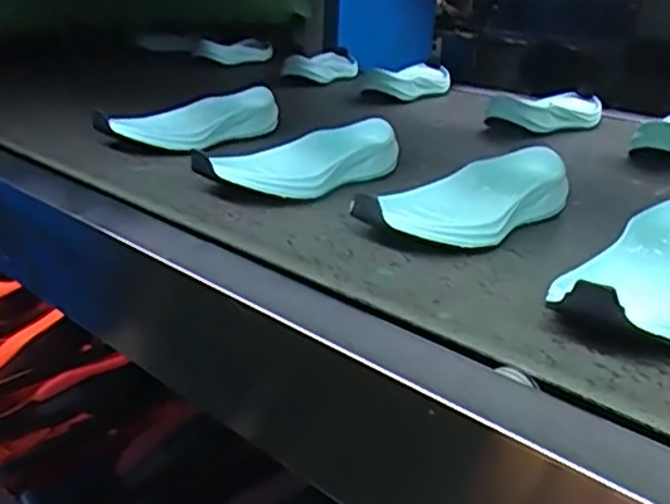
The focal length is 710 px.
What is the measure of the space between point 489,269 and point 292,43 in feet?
3.408

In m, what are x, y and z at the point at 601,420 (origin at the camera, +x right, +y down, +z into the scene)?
(0.122, 0.077, 0.326)

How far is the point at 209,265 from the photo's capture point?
1.459 feet

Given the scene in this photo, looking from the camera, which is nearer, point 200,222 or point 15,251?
point 200,222

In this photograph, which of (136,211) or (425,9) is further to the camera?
(425,9)

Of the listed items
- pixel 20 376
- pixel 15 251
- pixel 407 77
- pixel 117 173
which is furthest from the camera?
pixel 20 376

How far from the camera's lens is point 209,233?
1.651 feet

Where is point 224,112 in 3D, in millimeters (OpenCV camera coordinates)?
(-119, -150, 769)

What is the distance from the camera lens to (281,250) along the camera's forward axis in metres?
0.485

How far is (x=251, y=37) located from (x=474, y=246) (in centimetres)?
108.3

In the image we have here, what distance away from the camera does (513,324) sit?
0.402 meters

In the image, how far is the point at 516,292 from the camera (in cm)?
44.3

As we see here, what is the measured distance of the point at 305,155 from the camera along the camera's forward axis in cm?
62.6

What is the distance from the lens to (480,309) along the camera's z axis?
0.416 meters

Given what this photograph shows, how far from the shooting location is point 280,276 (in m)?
0.443

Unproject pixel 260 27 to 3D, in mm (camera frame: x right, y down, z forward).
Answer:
(-146, -437, 1388)

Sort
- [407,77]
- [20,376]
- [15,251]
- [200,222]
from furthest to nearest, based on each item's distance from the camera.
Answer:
[20,376] → [407,77] → [15,251] → [200,222]

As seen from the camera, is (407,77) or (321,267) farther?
(407,77)

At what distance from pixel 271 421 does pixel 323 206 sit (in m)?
0.209

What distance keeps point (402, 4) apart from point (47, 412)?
0.978 meters

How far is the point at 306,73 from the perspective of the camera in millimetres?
1103

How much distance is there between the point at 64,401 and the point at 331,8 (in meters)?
0.830

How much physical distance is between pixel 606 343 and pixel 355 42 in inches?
42.57
